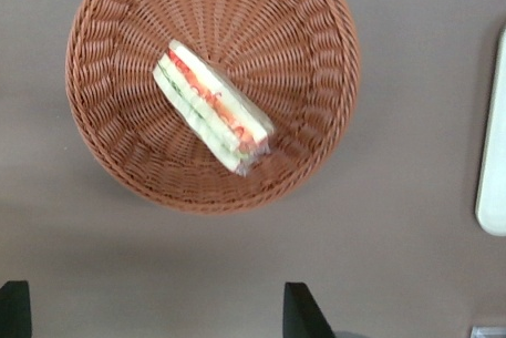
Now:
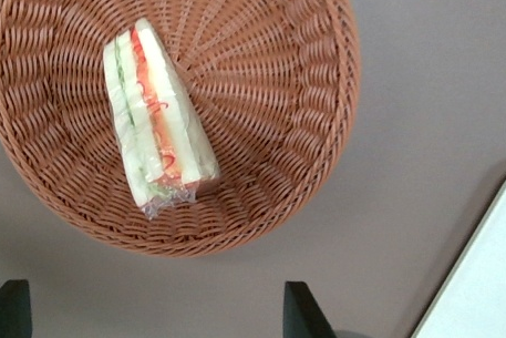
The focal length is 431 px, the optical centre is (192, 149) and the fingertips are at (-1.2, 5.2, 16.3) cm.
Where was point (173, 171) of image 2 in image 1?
[246, 137]
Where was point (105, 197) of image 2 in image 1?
[197, 182]
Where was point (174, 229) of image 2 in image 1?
[258, 184]
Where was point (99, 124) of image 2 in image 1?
[170, 131]
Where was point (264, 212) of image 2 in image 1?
[320, 141]
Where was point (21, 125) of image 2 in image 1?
[117, 155]
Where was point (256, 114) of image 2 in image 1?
[283, 72]
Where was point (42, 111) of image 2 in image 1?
[126, 138]
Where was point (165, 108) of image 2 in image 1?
[220, 96]
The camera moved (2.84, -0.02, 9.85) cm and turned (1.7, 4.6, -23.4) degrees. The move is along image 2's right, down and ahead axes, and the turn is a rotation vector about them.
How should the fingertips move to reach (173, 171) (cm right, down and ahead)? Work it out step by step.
Match in image 1: (246, 137)
Lens distortion: small
Without the rotation = (246, 137) rotated by (-1.7, -4.6, 23.4) degrees = (210, 165)
Shift in x = 210 − 173 = 37 px
Pixels from centre = 210 − 192 = 18 px
Depth = (focal length × move right − pixels from centre × move ahead) ÷ shift = (431 × 2.84 − 18 × 9.85) ÷ 37 = (1224.04 − 177.3) ÷ 37 = 1046.74 ÷ 37 = 28.3 cm
Right of the camera = (x − centre x) × depth ÷ focal length = (173 − 192) × 28.3 ÷ 431 = -1.2 cm
Down from the camera = (y − centre y) × depth ÷ focal length = (171 − 149) × 28.3 ÷ 431 = 1.4 cm
From the fingertips = (right, down, depth) − fingertips = (-1.2, 1.4, 28.3) − (-1.2, 5.2, 16.3) = (0.0, -3.8, 12.0) cm
Between the fingers? no
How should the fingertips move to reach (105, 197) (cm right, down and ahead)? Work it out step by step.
Match in image 1: (197, 182)
Lens distortion: small
Without the rotation = (197, 182) rotated by (-1.7, -4.6, 23.4) degrees = (147, 187)
Shift in x = 147 − 105 = 42 px
Pixels from centre = 147 − 192 = -45 px
Depth = (focal length × move right − pixels from centre × move ahead) ÷ shift = (431 × 2.84 − (-45) × 9.85) ÷ 42 = (1224.04 − (-443.25)) ÷ 42 = 1667.29 ÷ 42 = 39.7 cm
Right of the camera = (x − centre x) × depth ÷ focal length = (105 − 192) × 39.7 ÷ 431 = -8.0 cm
Down from the camera = (y − centre y) × depth ÷ focal length = (197 − 149) × 39.7 ÷ 431 = 4.4 cm
From the fingertips = (right, down, depth) − fingertips = (-8.0, 4.4, 39.7) − (-1.2, 5.2, 16.3) = (-6.8, -0.8, 23.4) cm
Between the fingers? no
